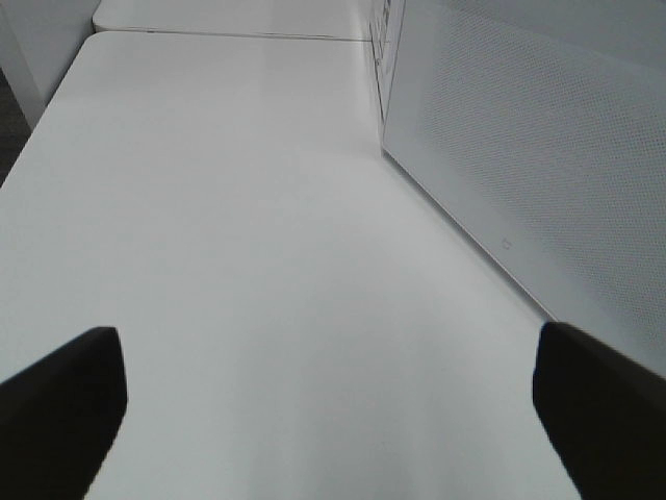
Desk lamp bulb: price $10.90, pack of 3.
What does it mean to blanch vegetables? Boil briefly, then cool quickly
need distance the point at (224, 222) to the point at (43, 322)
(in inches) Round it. 6 inches
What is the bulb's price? $10.90
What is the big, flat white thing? It is a bare white tabletop.
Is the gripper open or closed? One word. Open
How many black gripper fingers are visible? There are two black gripper fingers visible.
